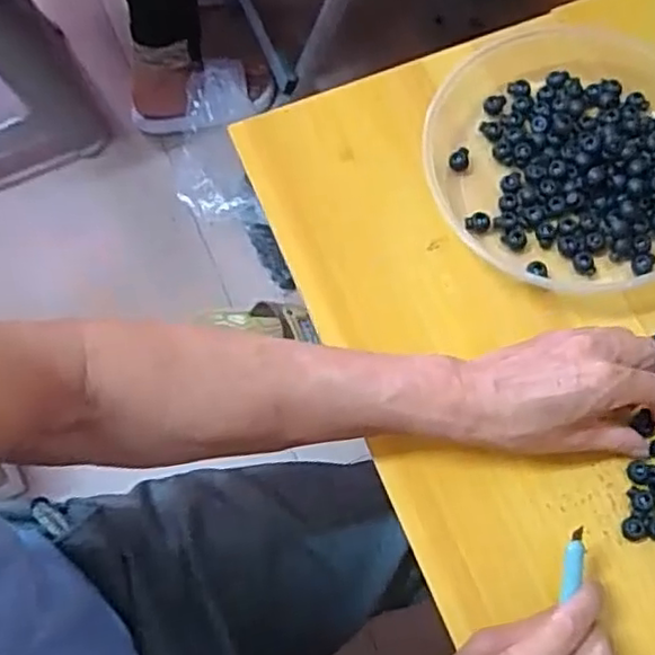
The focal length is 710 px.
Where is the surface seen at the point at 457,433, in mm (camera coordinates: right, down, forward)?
(79, 64, 420)

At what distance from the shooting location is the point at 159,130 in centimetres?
126.2

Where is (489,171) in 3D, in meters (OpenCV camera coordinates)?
(0.130, -0.123, 0.557)

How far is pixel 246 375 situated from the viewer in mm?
413

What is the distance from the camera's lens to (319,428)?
428 mm

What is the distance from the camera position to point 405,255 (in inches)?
21.71

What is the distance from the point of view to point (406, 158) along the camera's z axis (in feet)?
1.830

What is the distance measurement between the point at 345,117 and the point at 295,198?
0.076 m

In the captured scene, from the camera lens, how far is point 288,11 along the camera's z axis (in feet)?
4.914

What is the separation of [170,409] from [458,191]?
0.279m

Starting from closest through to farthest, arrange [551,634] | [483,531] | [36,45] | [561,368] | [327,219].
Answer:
1. [551,634]
2. [561,368]
3. [483,531]
4. [327,219]
5. [36,45]

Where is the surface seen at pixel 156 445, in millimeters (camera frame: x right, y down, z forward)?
(-93, 68, 424)

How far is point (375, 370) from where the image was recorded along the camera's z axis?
1.398ft

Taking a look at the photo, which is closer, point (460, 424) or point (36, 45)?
point (460, 424)

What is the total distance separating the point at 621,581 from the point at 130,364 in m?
0.325

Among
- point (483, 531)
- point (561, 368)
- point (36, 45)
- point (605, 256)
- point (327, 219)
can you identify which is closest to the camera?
point (561, 368)

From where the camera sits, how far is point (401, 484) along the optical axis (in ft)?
1.584

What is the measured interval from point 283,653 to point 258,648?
0.069ft

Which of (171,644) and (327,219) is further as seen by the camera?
(327,219)

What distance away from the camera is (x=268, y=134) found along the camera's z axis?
1.963 ft

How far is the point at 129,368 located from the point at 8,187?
966mm

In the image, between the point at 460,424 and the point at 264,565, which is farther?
the point at 264,565

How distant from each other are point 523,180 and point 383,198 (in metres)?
0.110
